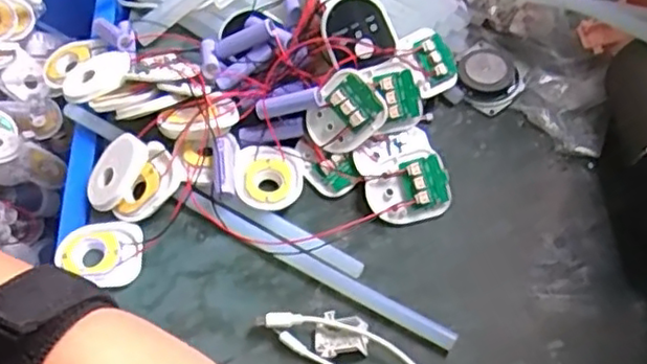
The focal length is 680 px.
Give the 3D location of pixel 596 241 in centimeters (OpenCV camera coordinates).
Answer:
(19.0, 4.1, 47.3)

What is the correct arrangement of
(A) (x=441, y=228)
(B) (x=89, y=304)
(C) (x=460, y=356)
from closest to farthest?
(B) (x=89, y=304) → (C) (x=460, y=356) → (A) (x=441, y=228)

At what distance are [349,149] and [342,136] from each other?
0.035 feet

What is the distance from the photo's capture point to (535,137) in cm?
51.9

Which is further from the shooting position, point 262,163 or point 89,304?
point 262,163

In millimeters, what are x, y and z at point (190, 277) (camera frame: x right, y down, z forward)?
(-92, 66, 469)

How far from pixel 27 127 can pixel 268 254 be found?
382 mm

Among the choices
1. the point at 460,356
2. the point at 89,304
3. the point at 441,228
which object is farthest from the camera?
the point at 441,228

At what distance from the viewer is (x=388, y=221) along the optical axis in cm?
48.4

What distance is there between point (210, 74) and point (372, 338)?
236 millimetres

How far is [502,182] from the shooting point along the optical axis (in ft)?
1.649

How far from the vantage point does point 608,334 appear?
0.441m

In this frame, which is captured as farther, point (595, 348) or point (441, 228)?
point (441, 228)

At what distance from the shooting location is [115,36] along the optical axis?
0.570 m

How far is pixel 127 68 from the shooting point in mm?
552

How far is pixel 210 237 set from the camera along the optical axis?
0.488 meters

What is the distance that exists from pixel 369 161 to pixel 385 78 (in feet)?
0.202

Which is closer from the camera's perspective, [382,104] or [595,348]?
[595,348]

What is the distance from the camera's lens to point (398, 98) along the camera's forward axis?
496 millimetres

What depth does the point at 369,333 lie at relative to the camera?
1.433 feet

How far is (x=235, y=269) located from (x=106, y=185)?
11.5 centimetres

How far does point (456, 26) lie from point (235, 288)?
28.2cm

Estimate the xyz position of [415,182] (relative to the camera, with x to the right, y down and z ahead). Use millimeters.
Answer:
(65, 0, 479)
